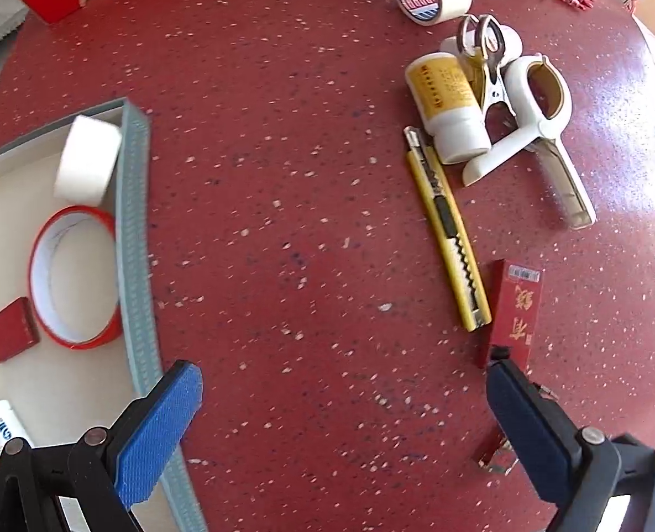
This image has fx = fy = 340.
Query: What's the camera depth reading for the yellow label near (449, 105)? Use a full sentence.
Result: The yellow label near (449, 105) sits 14.1 centimeters from the camera.
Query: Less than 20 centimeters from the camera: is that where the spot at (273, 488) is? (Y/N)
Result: Y
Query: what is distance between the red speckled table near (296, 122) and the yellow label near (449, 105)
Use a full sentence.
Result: The distance separating the red speckled table near (296, 122) and the yellow label near (449, 105) is roughly 7.7 centimeters.
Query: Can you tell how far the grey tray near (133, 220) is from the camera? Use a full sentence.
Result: Relative to the camera, the grey tray near (133, 220) sits at a depth of 14.5 centimeters.
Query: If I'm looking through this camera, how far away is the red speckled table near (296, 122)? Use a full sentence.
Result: In this image, the depth of the red speckled table near (296, 122) is roughly 16.3 centimeters.
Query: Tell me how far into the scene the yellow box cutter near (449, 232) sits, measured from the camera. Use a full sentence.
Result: The distance from the camera to the yellow box cutter near (449, 232) is 16.1 centimeters.
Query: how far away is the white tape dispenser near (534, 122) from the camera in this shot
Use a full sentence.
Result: By my estimate, the white tape dispenser near (534, 122) is 14.1 centimeters from the camera.
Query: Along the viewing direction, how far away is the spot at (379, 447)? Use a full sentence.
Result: The spot at (379, 447) sits 15.8 centimeters from the camera.
